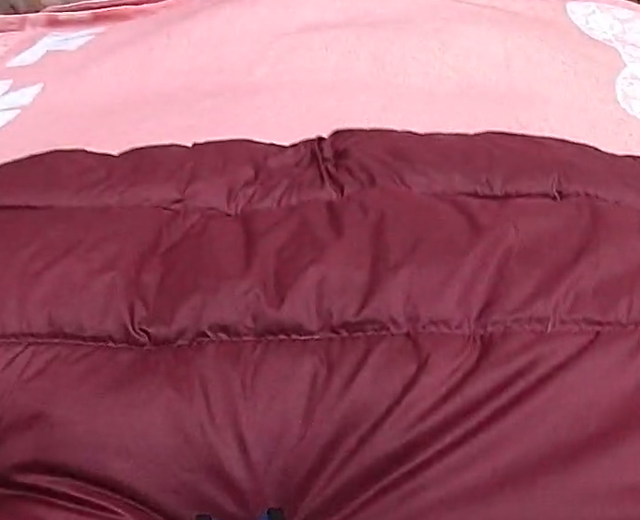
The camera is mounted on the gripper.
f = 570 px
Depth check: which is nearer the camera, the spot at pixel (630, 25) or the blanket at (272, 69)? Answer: The blanket at (272, 69).
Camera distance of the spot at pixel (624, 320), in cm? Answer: 14.3 cm.
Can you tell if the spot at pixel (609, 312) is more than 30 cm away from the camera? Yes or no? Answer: No.
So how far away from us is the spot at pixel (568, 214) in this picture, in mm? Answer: 178 mm.
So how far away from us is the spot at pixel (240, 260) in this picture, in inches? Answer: 6.3 in.
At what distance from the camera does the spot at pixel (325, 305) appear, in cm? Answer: 14.5 cm.
